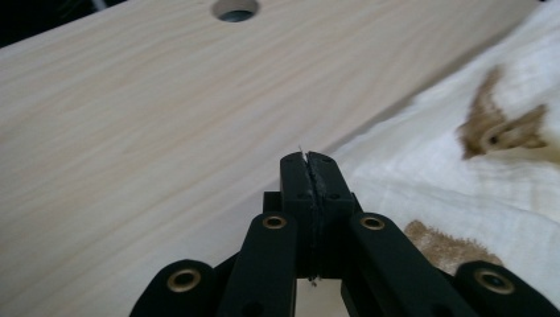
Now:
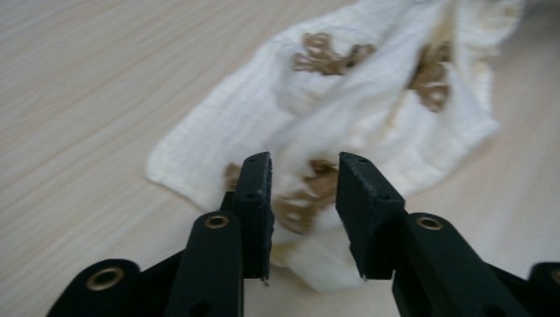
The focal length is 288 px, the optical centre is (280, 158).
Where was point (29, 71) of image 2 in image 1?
[132, 104]
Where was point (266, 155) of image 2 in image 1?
on the gripper
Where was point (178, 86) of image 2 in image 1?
[280, 140]
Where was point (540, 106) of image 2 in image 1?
out of view
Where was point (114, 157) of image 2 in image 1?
[215, 214]
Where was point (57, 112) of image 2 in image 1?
[157, 153]
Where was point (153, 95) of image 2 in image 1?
[254, 147]
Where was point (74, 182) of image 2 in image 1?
[175, 237]
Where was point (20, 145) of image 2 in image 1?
[122, 186]
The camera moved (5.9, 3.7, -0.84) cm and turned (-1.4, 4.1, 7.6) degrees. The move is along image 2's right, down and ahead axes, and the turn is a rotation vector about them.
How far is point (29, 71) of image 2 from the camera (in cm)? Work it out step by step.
Match in image 1: (132, 104)
Lens distortion: small
Without the rotation = (132, 104) rotated by (1.4, -4.1, -7.6) degrees = (98, 117)
Shift in x = 98 - 29 = 69 px
Pixels from centre = 98 - 280 = -182 px
Depth = (focal length * move right - pixels from centre * move ahead) / shift = (288 * 5.9 - (-182) * (-0.84)) / 69 = (1699.2 - 152.88) / 69 = 1546.32 / 69 = 22.4 cm
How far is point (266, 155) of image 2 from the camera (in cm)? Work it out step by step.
Match in image 1: it moves with the camera, so can't triangulate
Depth by eye: about 10.7 cm
